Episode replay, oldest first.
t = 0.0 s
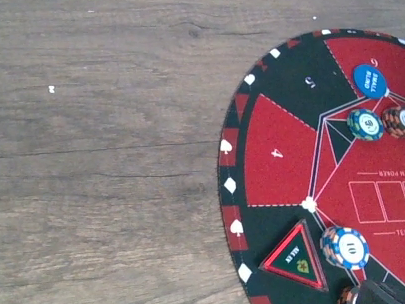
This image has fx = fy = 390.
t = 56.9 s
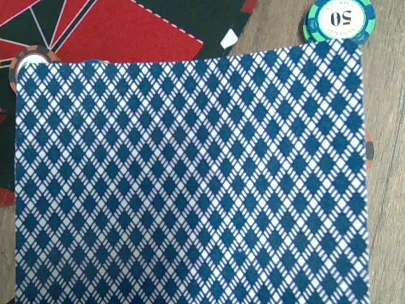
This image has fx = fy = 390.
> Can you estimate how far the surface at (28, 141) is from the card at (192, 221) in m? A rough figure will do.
0.03
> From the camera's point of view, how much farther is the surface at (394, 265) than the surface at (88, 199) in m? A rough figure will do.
0.17
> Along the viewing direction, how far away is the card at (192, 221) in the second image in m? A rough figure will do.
0.06
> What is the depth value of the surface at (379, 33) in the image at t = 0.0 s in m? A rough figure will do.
0.57
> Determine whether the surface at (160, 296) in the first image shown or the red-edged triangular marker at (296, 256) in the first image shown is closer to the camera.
surface at (160, 296) in the first image shown
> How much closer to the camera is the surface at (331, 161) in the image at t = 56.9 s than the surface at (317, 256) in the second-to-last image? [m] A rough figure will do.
0.32
